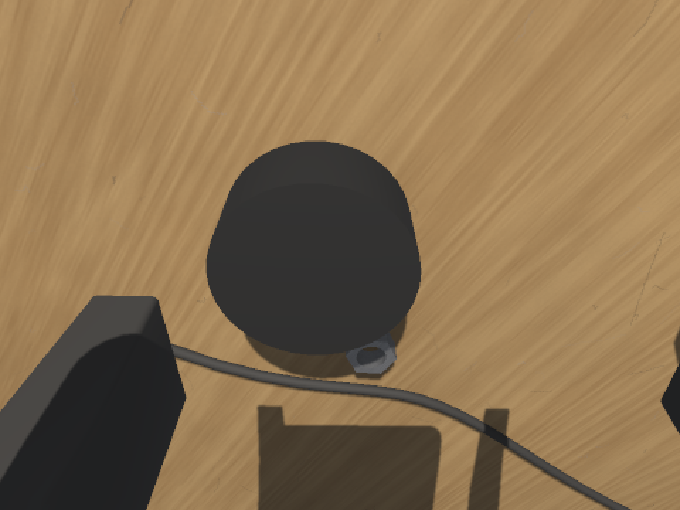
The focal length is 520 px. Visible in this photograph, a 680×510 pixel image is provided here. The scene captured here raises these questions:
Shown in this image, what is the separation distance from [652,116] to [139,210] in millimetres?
153

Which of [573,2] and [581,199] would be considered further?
[581,199]

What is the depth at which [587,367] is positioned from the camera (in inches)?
7.92

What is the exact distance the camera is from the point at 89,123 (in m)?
0.146

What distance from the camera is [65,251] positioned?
17.0 cm

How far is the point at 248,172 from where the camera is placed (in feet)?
0.481

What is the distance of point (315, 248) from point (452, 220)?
0.050 metres

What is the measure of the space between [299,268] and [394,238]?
0.088 ft

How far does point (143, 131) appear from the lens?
147 millimetres

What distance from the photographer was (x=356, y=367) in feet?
0.620

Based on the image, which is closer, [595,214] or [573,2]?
[573,2]

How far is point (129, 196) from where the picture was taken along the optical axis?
0.159m

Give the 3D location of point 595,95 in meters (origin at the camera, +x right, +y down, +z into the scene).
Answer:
(0.070, -0.044, 0.140)

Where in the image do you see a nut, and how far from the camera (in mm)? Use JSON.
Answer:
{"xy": [373, 357], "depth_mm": 193}

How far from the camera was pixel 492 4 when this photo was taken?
12.8 centimetres

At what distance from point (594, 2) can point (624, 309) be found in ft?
0.354

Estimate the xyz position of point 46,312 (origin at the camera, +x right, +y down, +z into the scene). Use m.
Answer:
(-0.103, 0.020, 0.185)

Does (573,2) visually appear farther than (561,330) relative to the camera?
No

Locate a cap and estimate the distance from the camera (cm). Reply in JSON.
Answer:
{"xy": [315, 250], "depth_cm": 13.7}
